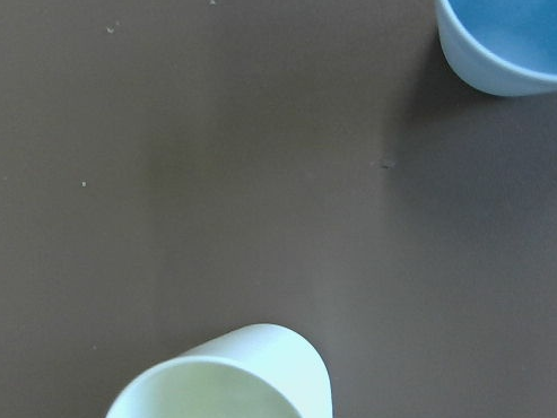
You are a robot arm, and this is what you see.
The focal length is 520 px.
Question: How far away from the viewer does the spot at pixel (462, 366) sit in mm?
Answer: 226

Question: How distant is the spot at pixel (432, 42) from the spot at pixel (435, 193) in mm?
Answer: 66

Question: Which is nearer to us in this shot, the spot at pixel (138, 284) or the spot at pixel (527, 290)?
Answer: spot at pixel (527, 290)

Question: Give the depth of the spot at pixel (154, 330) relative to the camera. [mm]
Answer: 256

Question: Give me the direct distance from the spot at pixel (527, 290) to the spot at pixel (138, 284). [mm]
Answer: 176

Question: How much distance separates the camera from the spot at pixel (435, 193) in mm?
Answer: 226

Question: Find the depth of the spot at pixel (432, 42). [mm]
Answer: 224

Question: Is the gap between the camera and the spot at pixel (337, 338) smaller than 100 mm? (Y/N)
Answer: N

